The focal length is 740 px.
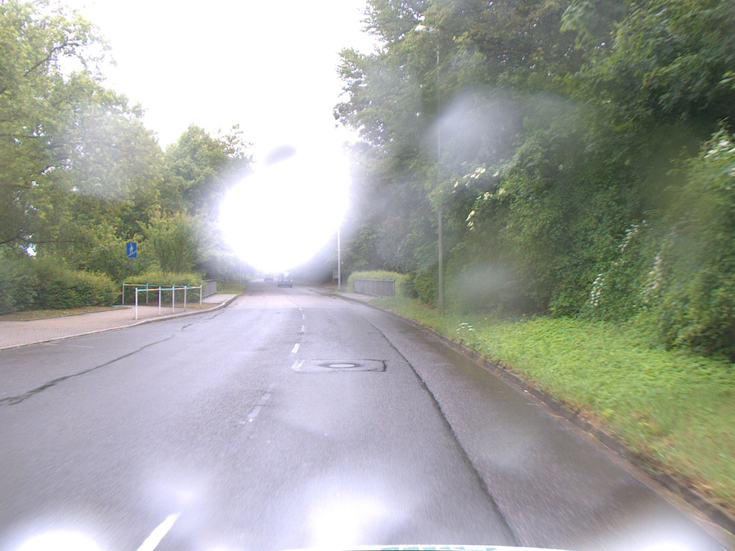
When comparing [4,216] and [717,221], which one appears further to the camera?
[4,216]

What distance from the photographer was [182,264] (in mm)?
36837

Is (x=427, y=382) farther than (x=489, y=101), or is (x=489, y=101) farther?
(x=489, y=101)

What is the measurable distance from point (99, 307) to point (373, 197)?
42.1 feet

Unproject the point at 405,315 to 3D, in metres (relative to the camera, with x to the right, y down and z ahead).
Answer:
(1.37, 1.39, 26.90)

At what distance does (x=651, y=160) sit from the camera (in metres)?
15.1

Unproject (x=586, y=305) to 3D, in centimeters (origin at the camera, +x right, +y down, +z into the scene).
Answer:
(467, 60, 1562)

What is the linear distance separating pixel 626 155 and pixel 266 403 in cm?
926

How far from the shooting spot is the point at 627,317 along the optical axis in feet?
46.8

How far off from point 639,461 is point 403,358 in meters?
7.78

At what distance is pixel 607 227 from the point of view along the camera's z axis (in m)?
15.7

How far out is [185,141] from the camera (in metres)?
66.6

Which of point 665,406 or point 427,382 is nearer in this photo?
point 665,406

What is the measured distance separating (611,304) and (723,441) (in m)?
9.41

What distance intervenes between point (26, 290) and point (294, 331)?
1182 centimetres

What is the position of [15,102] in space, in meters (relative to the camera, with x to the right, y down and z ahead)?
(-11.27, -5.32, 24.31)

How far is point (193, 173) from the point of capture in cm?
6482

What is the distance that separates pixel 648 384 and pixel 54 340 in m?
16.1

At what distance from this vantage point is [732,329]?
9042 mm

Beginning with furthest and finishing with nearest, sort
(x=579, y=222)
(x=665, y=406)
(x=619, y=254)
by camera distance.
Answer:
(x=579, y=222)
(x=619, y=254)
(x=665, y=406)

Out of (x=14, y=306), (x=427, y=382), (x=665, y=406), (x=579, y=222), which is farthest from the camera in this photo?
(x=14, y=306)

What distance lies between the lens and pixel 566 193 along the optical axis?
1634 centimetres

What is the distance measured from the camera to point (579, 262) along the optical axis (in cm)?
1657
